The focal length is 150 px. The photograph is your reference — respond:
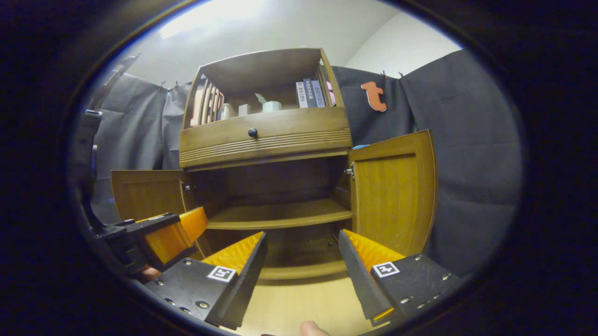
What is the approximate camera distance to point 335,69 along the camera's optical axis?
89.1 cm

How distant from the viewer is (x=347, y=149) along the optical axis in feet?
1.34

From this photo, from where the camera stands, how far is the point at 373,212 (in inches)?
12.86

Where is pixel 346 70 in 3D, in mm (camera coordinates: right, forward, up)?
(379, 891, 922)

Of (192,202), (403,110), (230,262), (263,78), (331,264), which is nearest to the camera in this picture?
(230,262)

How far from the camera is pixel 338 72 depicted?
2.906 ft

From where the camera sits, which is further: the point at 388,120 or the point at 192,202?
the point at 388,120

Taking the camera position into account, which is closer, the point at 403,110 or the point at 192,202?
the point at 192,202

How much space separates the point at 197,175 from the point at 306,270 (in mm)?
594

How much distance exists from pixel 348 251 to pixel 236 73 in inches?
32.94

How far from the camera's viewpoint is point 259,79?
2.081 feet

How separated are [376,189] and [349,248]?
0.25 meters

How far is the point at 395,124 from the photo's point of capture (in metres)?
0.85

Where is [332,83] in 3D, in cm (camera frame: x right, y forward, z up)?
(12.8, 47.3, 38.4)

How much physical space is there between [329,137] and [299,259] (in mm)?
610

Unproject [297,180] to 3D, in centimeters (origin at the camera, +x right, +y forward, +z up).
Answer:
(-0.8, 67.1, -4.7)

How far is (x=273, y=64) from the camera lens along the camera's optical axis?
0.54m

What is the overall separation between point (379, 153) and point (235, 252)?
312 mm

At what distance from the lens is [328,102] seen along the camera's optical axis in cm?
58.8

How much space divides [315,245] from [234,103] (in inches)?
39.30

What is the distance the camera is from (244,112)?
2.060 feet

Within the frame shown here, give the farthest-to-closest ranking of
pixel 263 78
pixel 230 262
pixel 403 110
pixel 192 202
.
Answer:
pixel 403 110 > pixel 263 78 > pixel 192 202 > pixel 230 262

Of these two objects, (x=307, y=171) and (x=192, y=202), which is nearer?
(x=192, y=202)
